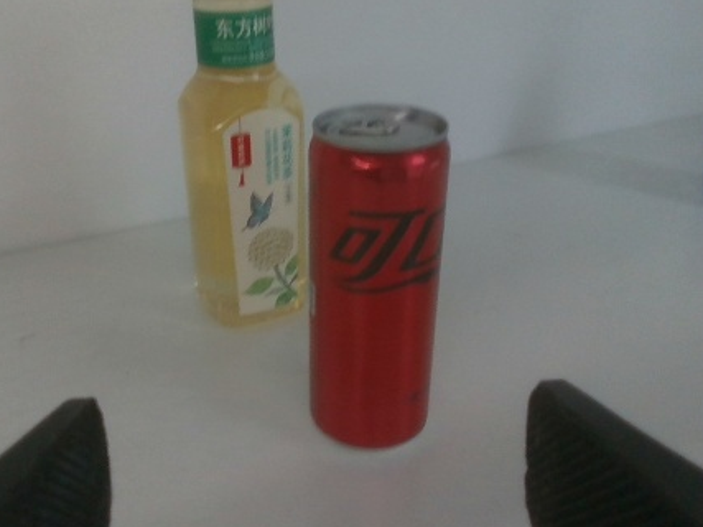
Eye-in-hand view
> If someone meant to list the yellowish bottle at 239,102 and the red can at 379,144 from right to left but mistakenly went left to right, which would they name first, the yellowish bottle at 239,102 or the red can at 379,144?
the yellowish bottle
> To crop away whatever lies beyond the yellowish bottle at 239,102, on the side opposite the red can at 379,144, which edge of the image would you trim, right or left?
left
